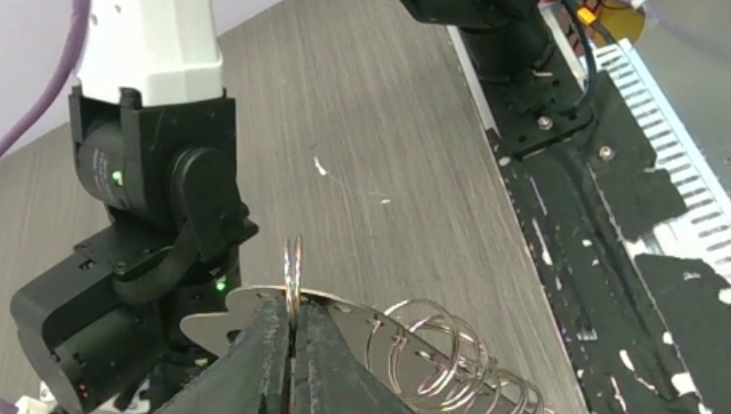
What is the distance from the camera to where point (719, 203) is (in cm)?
47.0

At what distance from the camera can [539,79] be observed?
57.7 cm

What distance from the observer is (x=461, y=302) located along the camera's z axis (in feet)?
1.680

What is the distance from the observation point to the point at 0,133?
3.123 ft

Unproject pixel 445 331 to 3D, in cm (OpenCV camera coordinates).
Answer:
(5.4, 8.7, 48.4)

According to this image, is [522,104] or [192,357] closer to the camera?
[192,357]

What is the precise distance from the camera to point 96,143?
0.330 m

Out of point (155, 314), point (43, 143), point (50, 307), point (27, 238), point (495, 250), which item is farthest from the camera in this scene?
point (43, 143)

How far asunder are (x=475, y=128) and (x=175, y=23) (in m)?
0.337

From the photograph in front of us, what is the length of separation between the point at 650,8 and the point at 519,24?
120 millimetres

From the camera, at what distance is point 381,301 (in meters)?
0.542

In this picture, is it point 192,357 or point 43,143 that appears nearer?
point 192,357

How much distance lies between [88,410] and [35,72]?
0.700 meters

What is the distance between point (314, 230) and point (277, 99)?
0.189 metres

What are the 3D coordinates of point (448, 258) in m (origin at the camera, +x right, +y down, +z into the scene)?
(0.062, 0.040, 0.538)

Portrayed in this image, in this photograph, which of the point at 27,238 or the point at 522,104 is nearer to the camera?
the point at 522,104

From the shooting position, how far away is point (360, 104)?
674mm

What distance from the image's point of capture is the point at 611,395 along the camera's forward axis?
434 mm

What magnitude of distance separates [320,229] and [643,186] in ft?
0.851

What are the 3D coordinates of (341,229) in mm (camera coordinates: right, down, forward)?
(-22, 20, 600)

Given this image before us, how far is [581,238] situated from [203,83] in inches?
11.68

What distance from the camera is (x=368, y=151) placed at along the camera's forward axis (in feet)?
2.087

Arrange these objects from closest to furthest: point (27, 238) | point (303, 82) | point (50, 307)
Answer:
1. point (50, 307)
2. point (303, 82)
3. point (27, 238)
